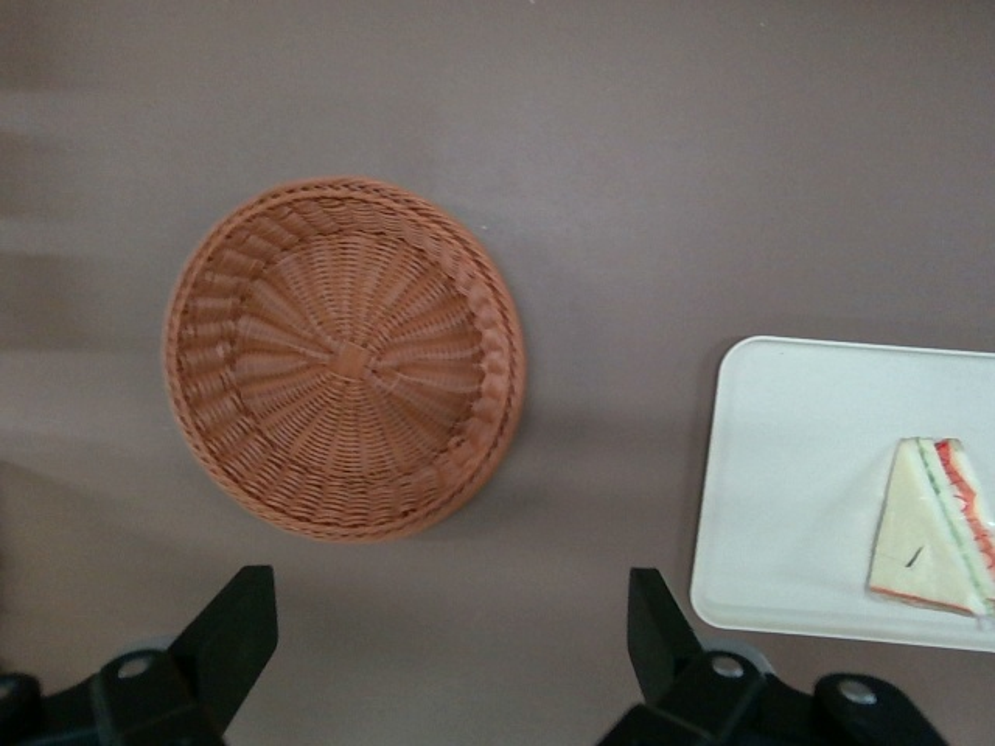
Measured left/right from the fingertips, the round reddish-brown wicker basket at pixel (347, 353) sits 11.8 centimeters left.
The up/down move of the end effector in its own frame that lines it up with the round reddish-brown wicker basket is 1.7 centimeters up.
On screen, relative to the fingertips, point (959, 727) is lower.
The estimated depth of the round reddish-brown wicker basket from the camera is 51.7 centimeters.
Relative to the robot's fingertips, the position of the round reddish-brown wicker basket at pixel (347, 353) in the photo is higher.
